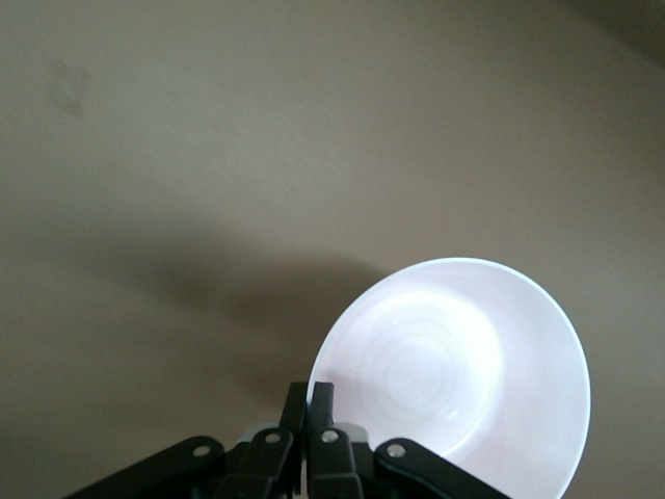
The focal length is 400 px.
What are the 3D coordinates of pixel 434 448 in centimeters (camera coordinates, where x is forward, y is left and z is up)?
(19.2, -4.7, -9.3)

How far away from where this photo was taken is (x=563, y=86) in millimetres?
301

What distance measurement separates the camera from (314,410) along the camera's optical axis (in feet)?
0.45

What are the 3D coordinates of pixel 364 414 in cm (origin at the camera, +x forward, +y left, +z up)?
(18.9, -1.3, -7.6)

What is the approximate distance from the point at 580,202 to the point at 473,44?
0.15 metres

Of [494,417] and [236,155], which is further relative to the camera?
[236,155]

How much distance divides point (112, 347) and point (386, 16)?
0.28 meters

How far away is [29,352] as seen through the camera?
9.79 inches

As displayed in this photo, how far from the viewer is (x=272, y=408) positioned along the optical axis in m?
0.29

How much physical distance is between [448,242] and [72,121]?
0.853ft

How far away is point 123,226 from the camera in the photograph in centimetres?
25.3

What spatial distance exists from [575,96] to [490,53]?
0.08m

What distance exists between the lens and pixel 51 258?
0.25 metres

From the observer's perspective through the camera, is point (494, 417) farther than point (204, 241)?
No

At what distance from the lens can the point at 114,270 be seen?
0.26 m

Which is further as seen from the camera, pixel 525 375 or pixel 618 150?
pixel 618 150

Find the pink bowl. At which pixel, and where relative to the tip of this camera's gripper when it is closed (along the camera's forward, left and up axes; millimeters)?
(457, 381), offset (31, -70, 1)

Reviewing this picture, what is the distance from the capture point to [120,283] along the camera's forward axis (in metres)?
0.26
